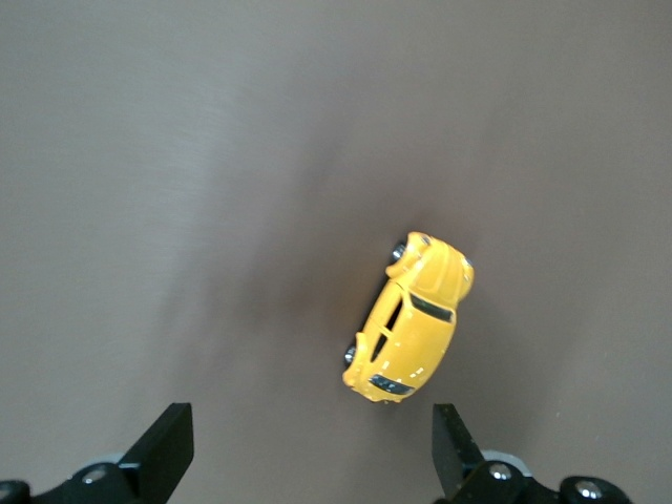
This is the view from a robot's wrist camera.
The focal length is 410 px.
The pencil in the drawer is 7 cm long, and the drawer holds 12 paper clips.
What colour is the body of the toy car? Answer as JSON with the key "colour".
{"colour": "yellow"}

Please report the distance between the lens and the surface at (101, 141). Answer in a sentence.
It's 208 millimetres away.

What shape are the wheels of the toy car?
The wheels of the toy car are round.

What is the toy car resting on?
The toy car is on a plain grey surface.

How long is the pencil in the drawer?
The pencil in the drawer is 7 cm long.

